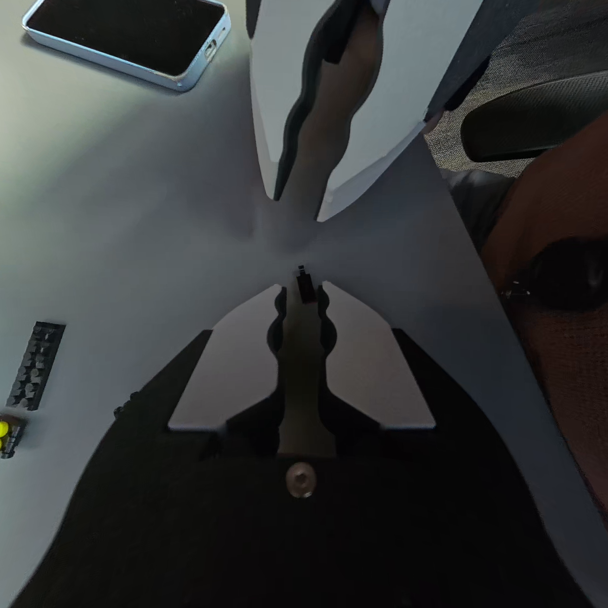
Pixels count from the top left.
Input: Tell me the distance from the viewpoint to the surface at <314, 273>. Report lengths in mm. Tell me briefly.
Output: Roughly 151 millimetres from the viewpoint.
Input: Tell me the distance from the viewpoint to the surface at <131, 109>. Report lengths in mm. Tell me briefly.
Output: Roughly 184 millimetres from the viewpoint.
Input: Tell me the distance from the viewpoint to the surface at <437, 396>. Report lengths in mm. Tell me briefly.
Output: Roughly 70 millimetres from the viewpoint.
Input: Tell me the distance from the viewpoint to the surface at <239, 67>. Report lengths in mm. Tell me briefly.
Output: Roughly 187 millimetres from the viewpoint.
